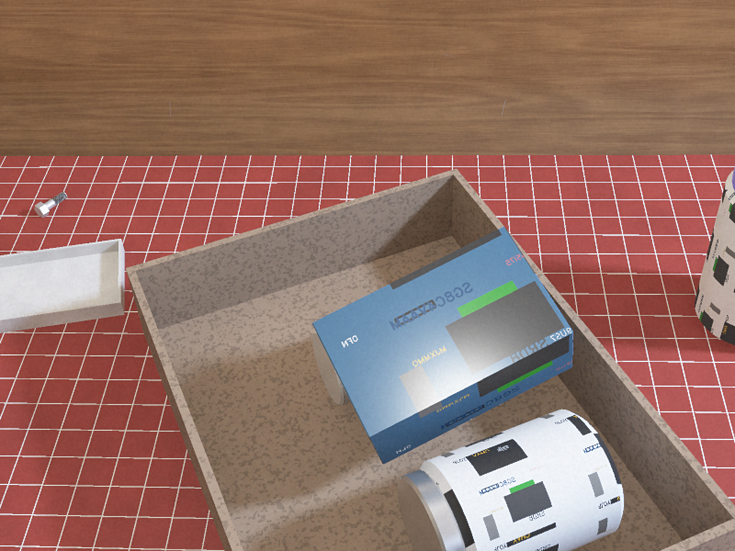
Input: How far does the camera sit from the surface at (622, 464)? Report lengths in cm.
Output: Estimated at 75.0 cm.
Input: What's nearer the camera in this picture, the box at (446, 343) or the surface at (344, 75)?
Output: Pretty sure it's the box at (446, 343).
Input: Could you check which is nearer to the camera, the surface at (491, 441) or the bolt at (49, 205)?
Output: The closer one is the surface at (491, 441).
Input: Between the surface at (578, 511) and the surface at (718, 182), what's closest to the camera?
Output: The surface at (578, 511) is in front.
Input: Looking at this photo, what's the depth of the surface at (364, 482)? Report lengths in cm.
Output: It's roughly 74.7 cm from the lens.
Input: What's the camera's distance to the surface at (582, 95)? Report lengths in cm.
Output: I'd say 108.7 cm.
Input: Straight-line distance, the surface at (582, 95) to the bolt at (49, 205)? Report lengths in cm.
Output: About 56.6 cm.
